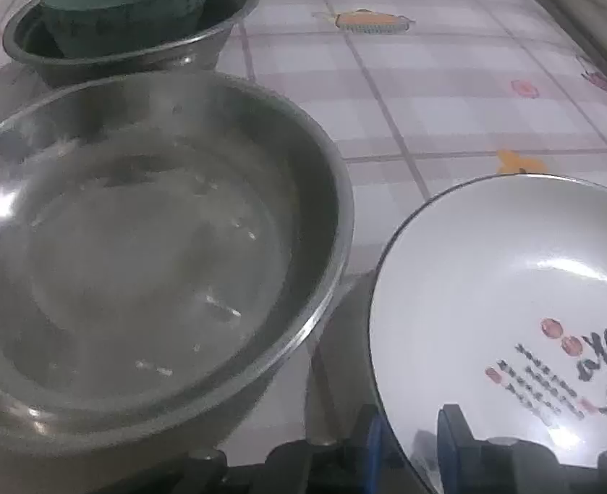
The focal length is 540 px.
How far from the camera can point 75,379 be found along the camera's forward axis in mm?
187

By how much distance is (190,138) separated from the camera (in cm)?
26.2

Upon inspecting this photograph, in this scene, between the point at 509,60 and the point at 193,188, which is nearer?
the point at 193,188

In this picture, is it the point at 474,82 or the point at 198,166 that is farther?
the point at 474,82

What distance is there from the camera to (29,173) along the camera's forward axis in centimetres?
23.3

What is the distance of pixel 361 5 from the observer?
42.5 cm

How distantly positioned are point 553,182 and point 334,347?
0.114 m

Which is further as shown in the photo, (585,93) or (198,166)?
(585,93)

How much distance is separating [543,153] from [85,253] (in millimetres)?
256

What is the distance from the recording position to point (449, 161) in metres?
0.283

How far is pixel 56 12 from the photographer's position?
0.921 ft

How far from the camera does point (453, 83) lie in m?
0.342

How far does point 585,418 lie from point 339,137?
0.193 meters

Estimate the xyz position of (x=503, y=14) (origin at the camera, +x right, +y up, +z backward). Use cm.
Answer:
(17.6, 22.1, -44.6)

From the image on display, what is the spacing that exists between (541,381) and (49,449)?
16.6cm

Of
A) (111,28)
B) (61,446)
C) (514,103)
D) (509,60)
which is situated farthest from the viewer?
(509,60)

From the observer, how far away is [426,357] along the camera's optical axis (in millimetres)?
175

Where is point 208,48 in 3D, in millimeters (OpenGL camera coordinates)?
(-59, 116, -301)

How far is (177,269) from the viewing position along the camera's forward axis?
0.224 m

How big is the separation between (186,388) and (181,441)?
20 millimetres

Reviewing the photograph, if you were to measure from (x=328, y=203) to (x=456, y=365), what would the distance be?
79 mm

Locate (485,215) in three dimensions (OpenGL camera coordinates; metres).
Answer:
(0.071, 0.013, -0.205)

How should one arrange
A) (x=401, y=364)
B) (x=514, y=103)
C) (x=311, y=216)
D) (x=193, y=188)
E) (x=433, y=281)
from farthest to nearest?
(x=514, y=103) > (x=193, y=188) > (x=311, y=216) > (x=433, y=281) > (x=401, y=364)
